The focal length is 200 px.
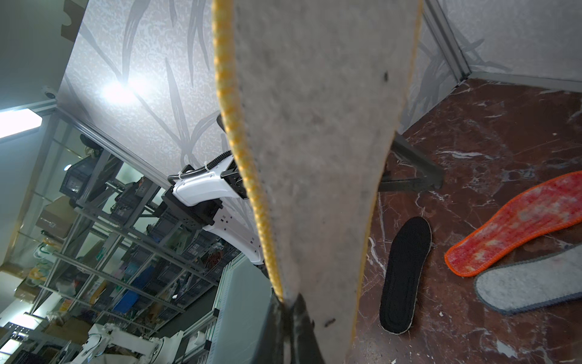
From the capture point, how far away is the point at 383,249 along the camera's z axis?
0.50 meters

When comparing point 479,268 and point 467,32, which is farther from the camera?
point 467,32

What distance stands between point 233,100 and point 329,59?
0.03 meters

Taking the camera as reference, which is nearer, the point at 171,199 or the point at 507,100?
the point at 171,199

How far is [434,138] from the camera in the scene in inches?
22.64

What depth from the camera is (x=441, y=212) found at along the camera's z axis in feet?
1.47

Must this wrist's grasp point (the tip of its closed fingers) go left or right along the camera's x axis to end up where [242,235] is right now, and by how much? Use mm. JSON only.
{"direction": "left", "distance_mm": 115}

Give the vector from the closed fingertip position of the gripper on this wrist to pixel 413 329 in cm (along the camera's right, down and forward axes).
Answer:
(23.3, 19.4, 27.1)

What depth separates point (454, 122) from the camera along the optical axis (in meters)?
0.56

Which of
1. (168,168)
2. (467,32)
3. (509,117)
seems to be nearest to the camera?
(509,117)

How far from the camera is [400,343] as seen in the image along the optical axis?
1.209ft

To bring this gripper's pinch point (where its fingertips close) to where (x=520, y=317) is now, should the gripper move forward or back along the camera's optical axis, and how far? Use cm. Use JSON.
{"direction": "forward", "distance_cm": 19.0}

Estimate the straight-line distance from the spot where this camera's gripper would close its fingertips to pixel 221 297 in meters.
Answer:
1.04

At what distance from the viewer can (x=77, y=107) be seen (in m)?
0.76

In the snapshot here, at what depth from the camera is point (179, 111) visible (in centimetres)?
75.1

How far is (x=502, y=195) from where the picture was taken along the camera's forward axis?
0.38 meters

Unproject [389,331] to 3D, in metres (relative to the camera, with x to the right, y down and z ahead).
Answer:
(0.197, 0.256, 0.379)

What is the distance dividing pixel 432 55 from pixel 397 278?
2.131ft

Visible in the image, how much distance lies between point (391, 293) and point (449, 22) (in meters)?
0.70

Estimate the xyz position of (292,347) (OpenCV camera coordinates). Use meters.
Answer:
(0.003, 0.050, 0.067)

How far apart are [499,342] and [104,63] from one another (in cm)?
114.3

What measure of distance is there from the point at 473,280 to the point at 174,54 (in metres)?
0.92

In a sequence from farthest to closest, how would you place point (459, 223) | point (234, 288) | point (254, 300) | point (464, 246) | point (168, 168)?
point (234, 288), point (168, 168), point (254, 300), point (459, 223), point (464, 246)

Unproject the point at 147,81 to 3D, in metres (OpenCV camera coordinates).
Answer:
(-0.471, -0.327, 0.706)

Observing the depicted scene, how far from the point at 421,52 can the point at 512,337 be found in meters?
0.70

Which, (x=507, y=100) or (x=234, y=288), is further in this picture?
(x=234, y=288)

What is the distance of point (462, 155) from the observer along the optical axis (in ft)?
1.59
